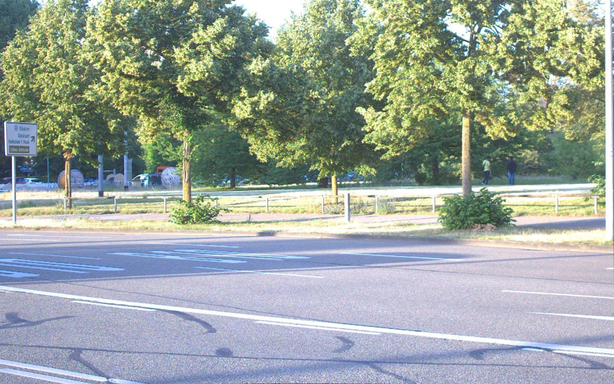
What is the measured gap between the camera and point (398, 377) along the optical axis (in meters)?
8.28

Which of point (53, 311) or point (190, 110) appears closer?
point (53, 311)

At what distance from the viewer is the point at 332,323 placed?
1144 centimetres

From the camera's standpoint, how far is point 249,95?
33426mm

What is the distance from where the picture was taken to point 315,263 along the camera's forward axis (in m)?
19.6

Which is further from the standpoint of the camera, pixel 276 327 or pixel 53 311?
pixel 53 311

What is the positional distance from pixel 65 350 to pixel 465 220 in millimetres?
19587

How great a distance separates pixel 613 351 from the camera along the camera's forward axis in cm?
973

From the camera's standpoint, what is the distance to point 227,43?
109 feet

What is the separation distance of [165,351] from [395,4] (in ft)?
62.4

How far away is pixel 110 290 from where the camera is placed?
14.6 m

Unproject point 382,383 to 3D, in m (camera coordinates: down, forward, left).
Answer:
(1.41, 7.97, -0.57)

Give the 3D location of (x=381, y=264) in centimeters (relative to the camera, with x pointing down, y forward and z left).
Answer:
(134, 1933, -135)

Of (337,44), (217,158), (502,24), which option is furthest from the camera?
(217,158)

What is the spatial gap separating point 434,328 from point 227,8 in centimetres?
2519

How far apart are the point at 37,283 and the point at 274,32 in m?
20.5

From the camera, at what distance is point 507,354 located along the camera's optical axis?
9.46m

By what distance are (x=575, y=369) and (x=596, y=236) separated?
17.6m

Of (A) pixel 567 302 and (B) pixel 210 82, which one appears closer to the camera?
(A) pixel 567 302

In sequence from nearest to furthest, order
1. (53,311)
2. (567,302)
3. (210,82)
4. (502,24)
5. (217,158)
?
1. (53,311)
2. (567,302)
3. (502,24)
4. (210,82)
5. (217,158)

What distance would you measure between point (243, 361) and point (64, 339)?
2153 millimetres

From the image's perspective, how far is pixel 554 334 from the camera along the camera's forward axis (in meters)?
10.6

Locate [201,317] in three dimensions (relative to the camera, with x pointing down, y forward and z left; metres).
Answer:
(1.37, 11.70, 1.10)
